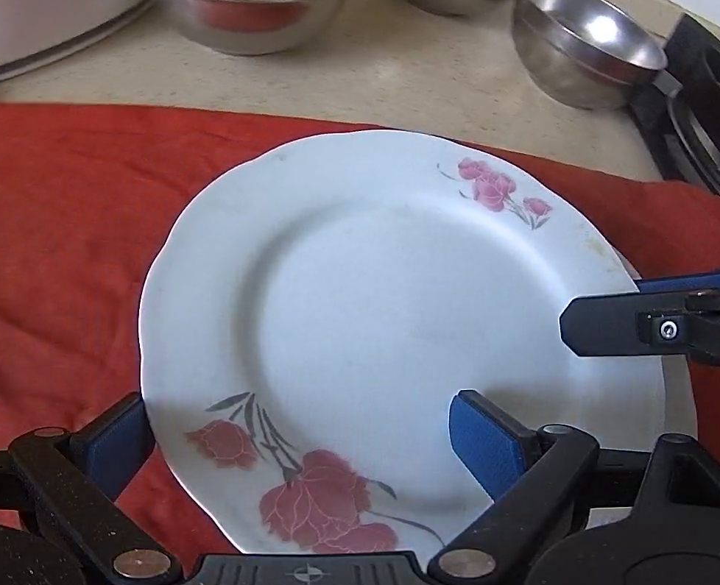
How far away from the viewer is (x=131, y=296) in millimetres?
189

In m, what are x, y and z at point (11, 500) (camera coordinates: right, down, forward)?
(-0.062, 0.039, 0.080)

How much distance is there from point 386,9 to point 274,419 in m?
0.324

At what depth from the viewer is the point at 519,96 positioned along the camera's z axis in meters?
0.333

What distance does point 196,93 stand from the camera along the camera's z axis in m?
0.263

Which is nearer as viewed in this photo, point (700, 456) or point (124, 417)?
point (700, 456)

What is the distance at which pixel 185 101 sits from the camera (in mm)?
257

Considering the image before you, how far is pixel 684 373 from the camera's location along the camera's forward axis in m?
0.203

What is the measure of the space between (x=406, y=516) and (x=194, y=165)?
172 mm

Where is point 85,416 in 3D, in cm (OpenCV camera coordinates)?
(-8.8, 4.1, 16.0)

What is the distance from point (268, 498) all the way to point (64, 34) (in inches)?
10.21

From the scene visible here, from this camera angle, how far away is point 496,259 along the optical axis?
18.9cm

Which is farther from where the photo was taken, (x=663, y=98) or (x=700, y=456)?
(x=663, y=98)

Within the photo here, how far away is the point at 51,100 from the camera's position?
0.238m

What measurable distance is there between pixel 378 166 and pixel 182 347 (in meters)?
0.097

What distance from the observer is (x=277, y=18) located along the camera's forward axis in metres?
0.243

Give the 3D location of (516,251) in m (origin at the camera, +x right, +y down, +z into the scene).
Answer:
(0.056, -0.014, 0.191)

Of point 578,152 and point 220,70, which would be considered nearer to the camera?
point 220,70

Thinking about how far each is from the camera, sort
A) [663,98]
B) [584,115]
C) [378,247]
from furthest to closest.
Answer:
[663,98]
[584,115]
[378,247]

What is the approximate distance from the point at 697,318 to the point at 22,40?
31.2 centimetres

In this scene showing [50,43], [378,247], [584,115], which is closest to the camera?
[378,247]

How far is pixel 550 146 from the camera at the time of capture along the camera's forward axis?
0.308 metres
